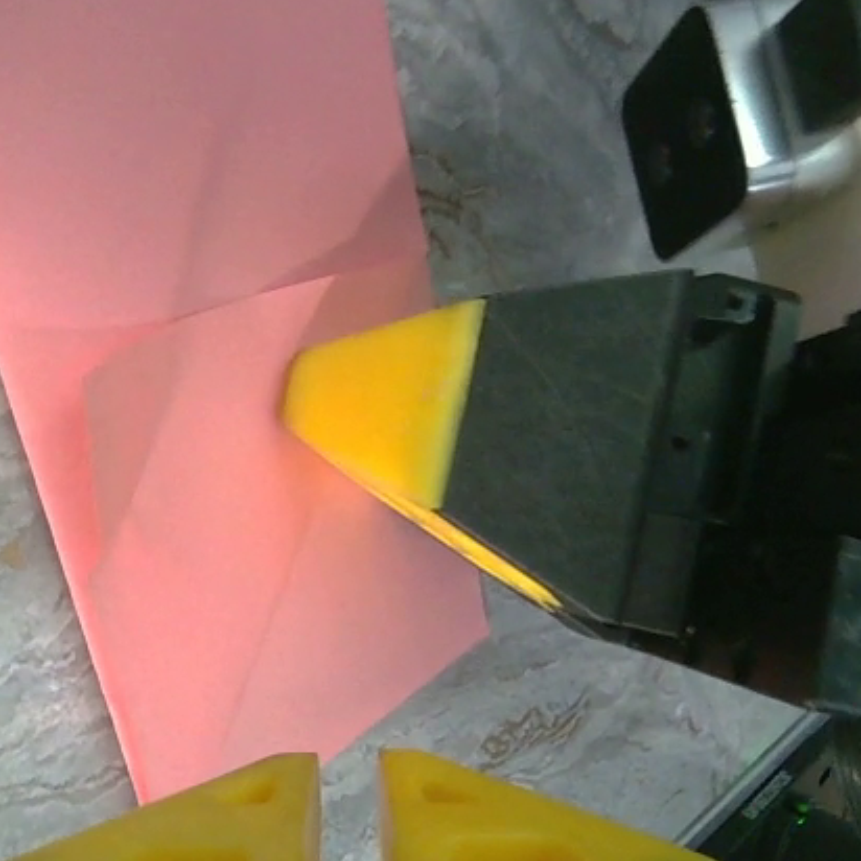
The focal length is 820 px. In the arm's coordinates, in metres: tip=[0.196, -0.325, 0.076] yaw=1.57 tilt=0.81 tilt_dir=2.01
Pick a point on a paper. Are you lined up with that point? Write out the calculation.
Paper: at (161, 151)
Where the gripper would land if lowered straight down: (91, 658)
Offset right in the picture ≈ 0.015 m
Offset up in the picture ≈ 0.084 m
Picture right, in the arm's axes = (cos(yaw), sin(yaw)) = (cos(1.57), sin(1.57)) = (0.001, 1.000)
Picture up, in the arm's axes = (-sin(yaw), cos(yaw)) = (-1.000, 0.001)
Move = offset right × picture right + offset up × picture up = 0.015 × (0.001, 1.000) + 0.084 × (-1.000, 0.001) = (-0.084, 0.015) m
New position = tip + move = (0.196, -0.325) + (-0.084, 0.015) = (0.112, -0.310) m
Length of the move = √((-0.084)² + 0.015²) = 0.085 m
Lined up (within 0.02 m)? 0.085 ≥ 0.02, so no
